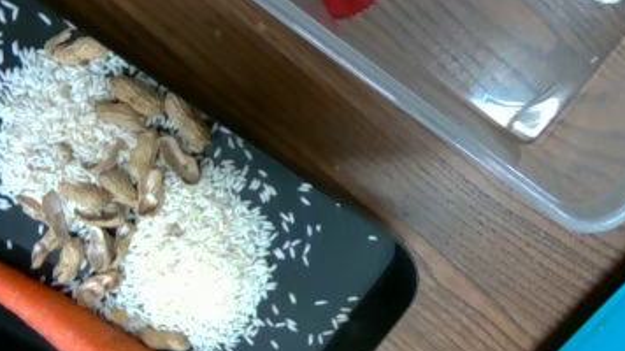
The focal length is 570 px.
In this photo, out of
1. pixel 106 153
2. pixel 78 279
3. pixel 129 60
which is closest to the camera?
pixel 129 60

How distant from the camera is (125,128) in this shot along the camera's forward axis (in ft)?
0.966

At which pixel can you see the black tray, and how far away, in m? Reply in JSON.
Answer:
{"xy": [357, 288], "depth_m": 0.308}

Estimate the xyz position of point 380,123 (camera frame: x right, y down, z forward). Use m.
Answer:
(0.035, -0.026, 0.288)

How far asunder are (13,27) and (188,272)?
0.466ft

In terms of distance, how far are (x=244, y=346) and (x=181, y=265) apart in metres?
0.058

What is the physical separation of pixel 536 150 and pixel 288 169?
5.01 inches

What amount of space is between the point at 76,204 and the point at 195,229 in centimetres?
5.8

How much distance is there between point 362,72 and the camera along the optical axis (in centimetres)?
19.3

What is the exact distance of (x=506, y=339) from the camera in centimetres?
30.8

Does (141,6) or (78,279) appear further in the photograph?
(78,279)

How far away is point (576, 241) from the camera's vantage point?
11.39 inches

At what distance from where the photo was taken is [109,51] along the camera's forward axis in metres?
0.291

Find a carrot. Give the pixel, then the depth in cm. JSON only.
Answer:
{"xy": [78, 337], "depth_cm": 31.3}

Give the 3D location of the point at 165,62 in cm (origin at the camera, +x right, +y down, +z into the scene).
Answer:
(-6.9, -5.4, 29.4)

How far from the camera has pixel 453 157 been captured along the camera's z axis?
0.288 meters

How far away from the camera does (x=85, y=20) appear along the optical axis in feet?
0.967

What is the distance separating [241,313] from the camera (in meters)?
0.318

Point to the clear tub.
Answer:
[603,200]
